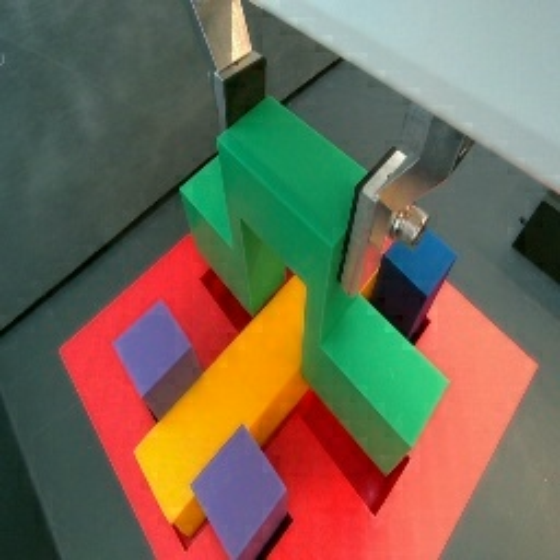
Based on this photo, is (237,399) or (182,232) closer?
(237,399)

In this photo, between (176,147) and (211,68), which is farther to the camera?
(176,147)

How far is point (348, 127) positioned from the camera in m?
0.406

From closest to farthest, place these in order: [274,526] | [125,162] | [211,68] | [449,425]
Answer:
[211,68] < [274,526] < [449,425] < [125,162]

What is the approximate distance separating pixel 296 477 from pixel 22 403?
0.230m

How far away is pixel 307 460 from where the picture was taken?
201 millimetres

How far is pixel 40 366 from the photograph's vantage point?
28.8 centimetres

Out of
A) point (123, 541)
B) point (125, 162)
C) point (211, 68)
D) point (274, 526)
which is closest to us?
point (211, 68)

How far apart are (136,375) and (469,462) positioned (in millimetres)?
190

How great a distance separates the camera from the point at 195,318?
242mm

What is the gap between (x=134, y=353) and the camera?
17.3 cm

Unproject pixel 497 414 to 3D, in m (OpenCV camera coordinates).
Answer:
(0.138, 0.061, 0.209)

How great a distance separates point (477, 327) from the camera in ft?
0.769

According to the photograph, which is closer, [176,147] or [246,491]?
[246,491]

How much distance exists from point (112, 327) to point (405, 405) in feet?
0.640

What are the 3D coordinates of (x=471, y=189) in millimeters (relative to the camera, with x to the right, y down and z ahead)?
(210, -74, 361)

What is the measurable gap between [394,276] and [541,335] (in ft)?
0.616

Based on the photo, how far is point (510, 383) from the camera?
21.7cm

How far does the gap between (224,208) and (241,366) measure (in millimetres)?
71

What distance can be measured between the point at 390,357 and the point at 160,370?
11.2cm

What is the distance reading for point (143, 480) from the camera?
0.646 feet

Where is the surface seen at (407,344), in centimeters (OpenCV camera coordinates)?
(6.6, 2.3, 16.7)

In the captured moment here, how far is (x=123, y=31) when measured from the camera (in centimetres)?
32.7
